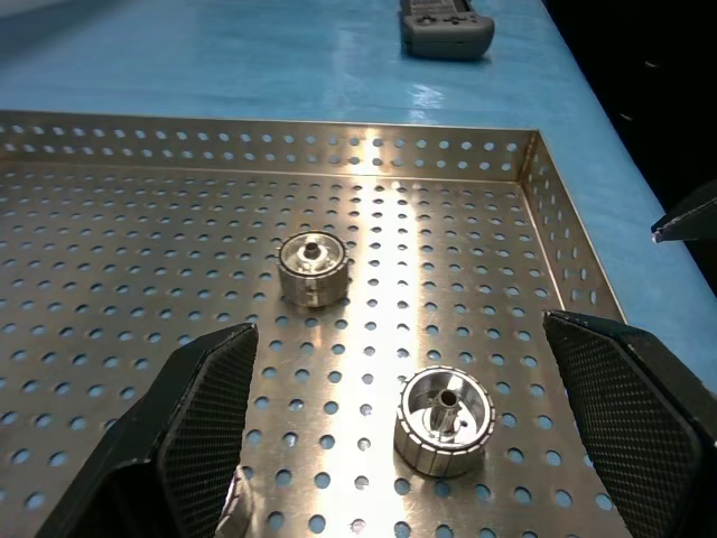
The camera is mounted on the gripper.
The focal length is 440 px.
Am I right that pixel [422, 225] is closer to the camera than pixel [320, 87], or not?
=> Yes
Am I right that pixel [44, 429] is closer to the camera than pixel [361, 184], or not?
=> Yes
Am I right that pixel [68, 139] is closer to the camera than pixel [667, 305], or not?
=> No
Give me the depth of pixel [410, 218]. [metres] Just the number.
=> 0.275
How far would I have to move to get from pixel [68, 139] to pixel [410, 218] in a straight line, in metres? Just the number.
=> 0.242
